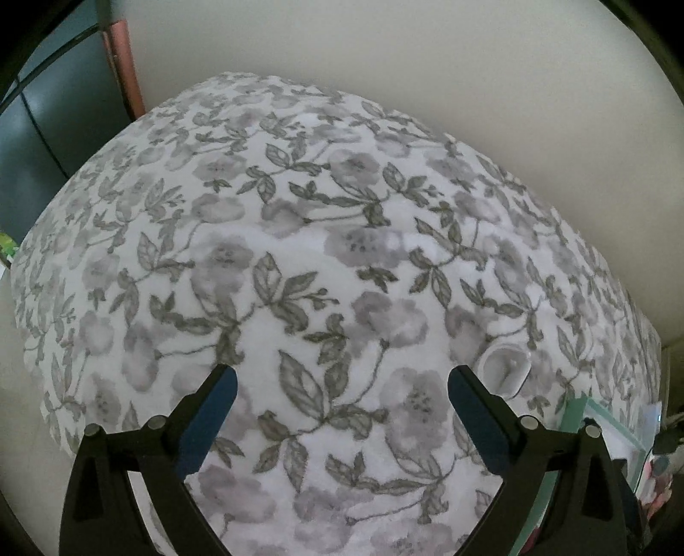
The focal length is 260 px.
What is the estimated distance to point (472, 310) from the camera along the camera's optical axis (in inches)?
8.87

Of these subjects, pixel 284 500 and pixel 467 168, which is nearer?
pixel 284 500

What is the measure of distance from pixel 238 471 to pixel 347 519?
92mm

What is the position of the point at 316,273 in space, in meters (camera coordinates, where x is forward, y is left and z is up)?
(0.224, 0.021, 0.018)

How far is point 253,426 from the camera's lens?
17.2 centimetres

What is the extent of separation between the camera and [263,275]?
22.0 centimetres

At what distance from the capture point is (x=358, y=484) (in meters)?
0.161

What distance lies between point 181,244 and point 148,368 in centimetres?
12.5

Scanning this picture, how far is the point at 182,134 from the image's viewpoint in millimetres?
310

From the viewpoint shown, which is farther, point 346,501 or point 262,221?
point 262,221

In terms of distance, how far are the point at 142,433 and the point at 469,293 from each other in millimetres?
260

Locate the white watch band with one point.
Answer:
[505, 368]

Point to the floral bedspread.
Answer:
(299, 193)

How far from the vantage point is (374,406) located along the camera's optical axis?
0.612 ft

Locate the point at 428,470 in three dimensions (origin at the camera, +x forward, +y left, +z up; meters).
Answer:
(0.167, -0.070, -0.140)

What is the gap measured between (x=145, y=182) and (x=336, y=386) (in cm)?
35.2

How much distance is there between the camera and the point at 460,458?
0.171 metres

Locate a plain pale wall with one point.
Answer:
(385, 51)

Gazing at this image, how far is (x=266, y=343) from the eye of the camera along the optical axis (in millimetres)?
199

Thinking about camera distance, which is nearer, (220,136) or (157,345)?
(157,345)
